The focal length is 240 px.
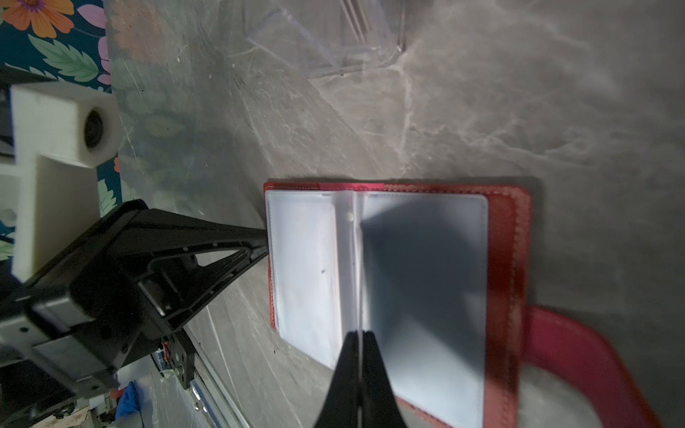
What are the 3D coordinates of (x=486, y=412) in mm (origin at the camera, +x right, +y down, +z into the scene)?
(53, 79, 99)

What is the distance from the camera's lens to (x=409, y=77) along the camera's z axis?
10.3 cm

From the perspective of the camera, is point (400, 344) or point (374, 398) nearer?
point (374, 398)

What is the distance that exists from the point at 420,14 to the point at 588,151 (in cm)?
7.7

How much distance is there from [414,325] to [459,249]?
43 millimetres

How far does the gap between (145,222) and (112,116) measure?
58mm

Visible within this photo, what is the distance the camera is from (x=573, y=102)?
0.074 meters

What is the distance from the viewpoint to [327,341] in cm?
14.7

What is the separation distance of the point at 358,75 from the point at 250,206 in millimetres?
129

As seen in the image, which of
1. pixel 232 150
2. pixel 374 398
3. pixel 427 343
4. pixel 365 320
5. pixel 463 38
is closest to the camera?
pixel 374 398

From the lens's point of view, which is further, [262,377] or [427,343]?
[262,377]

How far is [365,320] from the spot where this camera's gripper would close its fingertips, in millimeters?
37

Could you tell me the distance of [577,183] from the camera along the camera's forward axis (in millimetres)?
76

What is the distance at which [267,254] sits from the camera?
17.9 centimetres

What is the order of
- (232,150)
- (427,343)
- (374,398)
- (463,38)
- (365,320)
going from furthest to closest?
(232,150), (365,320), (427,343), (463,38), (374,398)

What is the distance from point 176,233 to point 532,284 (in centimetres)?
18.4

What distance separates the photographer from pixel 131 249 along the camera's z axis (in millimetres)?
133

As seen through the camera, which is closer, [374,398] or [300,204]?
[374,398]

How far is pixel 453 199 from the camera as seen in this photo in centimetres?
9.6

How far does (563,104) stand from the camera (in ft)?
0.248

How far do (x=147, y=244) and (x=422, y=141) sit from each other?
0.159 metres

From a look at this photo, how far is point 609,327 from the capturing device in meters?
0.076

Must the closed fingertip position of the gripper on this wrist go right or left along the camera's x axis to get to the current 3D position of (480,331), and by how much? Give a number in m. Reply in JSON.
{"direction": "right", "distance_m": 0.049}

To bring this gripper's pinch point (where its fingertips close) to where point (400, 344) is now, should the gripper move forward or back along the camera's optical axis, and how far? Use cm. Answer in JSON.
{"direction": "forward", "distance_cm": 2.5}

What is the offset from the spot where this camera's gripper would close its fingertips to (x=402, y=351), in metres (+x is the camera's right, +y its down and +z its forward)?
(0.023, 0.016, 0.025)

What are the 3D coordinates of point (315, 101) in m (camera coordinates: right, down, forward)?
(-0.024, -0.056, 0.137)

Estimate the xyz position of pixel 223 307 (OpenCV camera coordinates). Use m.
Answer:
(-0.140, 0.098, 0.251)
